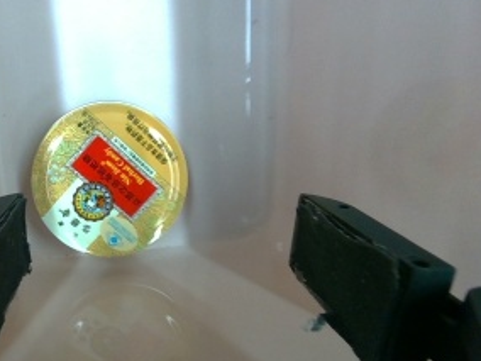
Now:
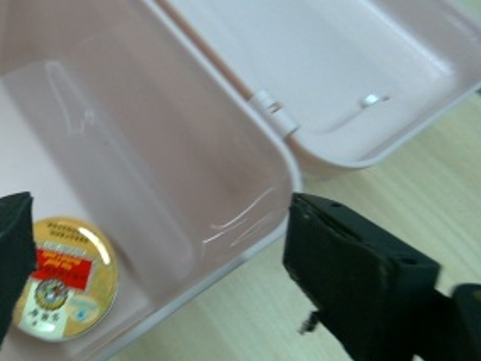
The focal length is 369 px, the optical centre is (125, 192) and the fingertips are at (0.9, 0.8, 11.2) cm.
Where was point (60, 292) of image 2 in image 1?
[103, 204]
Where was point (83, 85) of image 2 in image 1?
out of view
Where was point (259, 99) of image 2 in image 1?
out of view
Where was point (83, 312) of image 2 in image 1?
[118, 238]
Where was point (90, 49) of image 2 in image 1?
out of view
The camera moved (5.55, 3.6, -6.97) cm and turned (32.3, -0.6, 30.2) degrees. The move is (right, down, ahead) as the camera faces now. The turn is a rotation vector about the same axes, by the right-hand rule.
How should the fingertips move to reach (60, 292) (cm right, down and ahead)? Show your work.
In image 1: (103, 204)
Lens distortion: small
Corrected for the turn = (103, 204) rotated by (-32.3, 0.6, -30.2) degrees = (176, 442)
Shift in y = 442 - 292 = 150 px
Pixels from centre = 442 - 192 = 250 px
Depth = (focal length * move down - pixels from centre * move ahead) / shift = (369 * 3.6 - 250 * (-6.97)) / 150 = (1328.4 - (-1742.5)) / 150 = 3070.9 / 150 = 20.5 cm
Right of the camera = (x - centre x) * depth / focal length = (60 - 125) * 20.5 / 369 = -3.6 cm
Down from the camera = (y - centre y) * depth / focal length = (292 - 192) * 20.5 / 369 = 5.6 cm
From the fingertips = (right, down, depth) - fingertips = (-3.6, 5.6, 20.5) - (0.9, 0.8, 11.2) = (-4.5, 4.8, 9.3) cm
Between the fingers? no
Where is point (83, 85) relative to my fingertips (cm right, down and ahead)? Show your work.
In image 1: out of view, so can't triangulate
Depth by eye ≈ 27.8 cm
Right of the camera = (x - centre x) * depth / focal length = (83 - 125) * 27.8 / 369 = -3.2 cm
Down from the camera = (y - centre y) * depth / focal length = (85 - 192) * 27.8 / 369 = -8.1 cm
From the fingertips = (right, down, depth) - fingertips = (-3.2, -8.1, 27.8) - (0.9, 0.8, 11.2) = (-4.1, -8.9, 16.6) cm
Between the fingers? no
